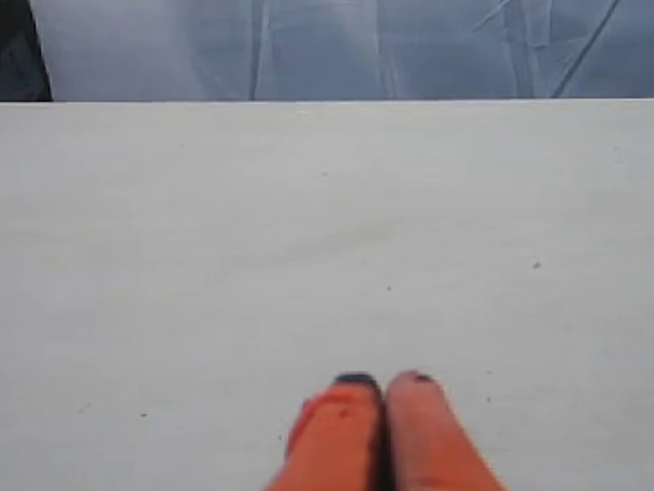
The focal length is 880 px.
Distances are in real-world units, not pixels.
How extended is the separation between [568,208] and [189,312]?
0.771 feet

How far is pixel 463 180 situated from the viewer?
569 millimetres

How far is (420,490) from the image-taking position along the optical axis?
88mm

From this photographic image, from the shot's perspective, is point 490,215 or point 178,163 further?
point 178,163

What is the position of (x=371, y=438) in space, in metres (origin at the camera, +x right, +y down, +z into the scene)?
(0.005, 0.021, 0.098)

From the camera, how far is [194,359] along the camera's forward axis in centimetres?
43.2

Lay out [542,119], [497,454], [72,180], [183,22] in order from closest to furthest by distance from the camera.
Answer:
[497,454] → [72,180] → [542,119] → [183,22]

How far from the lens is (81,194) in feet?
1.888

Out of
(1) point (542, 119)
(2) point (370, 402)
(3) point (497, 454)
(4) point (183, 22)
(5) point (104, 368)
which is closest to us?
(2) point (370, 402)

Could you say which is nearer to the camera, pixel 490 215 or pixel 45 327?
pixel 45 327

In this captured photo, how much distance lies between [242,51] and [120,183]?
0.849 ft

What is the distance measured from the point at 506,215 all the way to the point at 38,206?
0.953 feet

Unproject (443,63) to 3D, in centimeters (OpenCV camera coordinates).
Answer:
(10.8, -16.8, 80.4)

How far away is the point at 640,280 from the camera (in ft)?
1.522

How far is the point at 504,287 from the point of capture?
0.466m

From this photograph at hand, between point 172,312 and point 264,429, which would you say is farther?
point 172,312

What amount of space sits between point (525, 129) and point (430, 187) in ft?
0.360

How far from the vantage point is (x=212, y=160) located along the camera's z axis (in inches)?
23.94

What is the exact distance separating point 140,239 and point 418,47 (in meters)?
0.378

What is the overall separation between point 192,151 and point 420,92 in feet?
0.916

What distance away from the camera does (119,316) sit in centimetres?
46.5

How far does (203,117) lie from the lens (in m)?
0.669

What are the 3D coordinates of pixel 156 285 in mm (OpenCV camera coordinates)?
(-92, 22, 486)
